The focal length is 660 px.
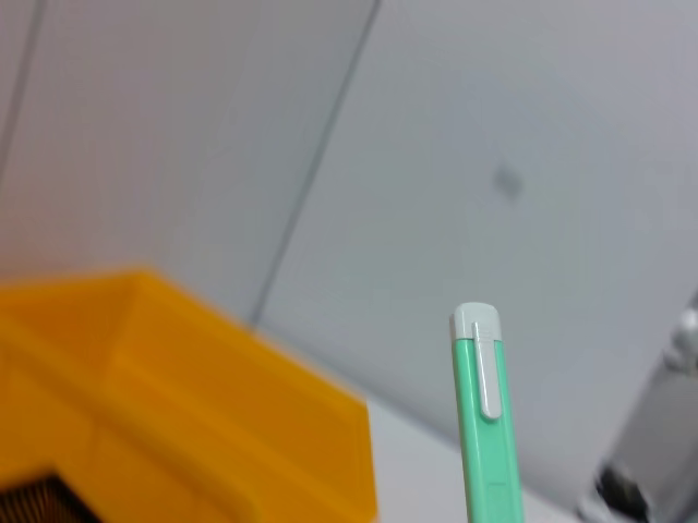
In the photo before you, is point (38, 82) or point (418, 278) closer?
point (38, 82)

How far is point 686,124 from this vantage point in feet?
2.063

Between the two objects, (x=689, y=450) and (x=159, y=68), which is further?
(x=689, y=450)

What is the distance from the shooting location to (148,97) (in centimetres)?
44.6

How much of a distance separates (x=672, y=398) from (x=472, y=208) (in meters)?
1.792

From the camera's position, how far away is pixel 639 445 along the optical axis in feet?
7.195

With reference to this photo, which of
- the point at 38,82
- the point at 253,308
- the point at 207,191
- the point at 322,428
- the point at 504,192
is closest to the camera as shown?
the point at 38,82

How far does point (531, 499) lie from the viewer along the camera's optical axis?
65.1 centimetres

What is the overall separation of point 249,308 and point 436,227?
9.23 inches

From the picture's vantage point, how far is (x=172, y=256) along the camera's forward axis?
22.15 inches

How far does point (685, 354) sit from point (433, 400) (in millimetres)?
1158

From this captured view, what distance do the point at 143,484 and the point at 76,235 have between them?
0.199 metres

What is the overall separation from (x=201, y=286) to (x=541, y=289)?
0.342m

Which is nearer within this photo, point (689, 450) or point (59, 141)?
point (59, 141)

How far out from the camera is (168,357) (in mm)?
446

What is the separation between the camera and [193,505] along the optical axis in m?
0.301

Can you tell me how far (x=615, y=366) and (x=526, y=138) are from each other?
0.246 meters

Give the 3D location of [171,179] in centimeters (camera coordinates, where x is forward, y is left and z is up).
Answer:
(51.2, 13.1, 6.6)

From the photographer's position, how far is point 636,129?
64.1cm

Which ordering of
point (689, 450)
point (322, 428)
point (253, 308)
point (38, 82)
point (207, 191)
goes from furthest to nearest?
1. point (689, 450)
2. point (253, 308)
3. point (207, 191)
4. point (322, 428)
5. point (38, 82)

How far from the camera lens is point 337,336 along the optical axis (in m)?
0.755

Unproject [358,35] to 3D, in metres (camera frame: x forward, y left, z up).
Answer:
(0.692, -0.017, 0.238)

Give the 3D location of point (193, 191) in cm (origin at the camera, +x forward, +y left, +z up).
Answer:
(54.7, 12.2, 6.0)
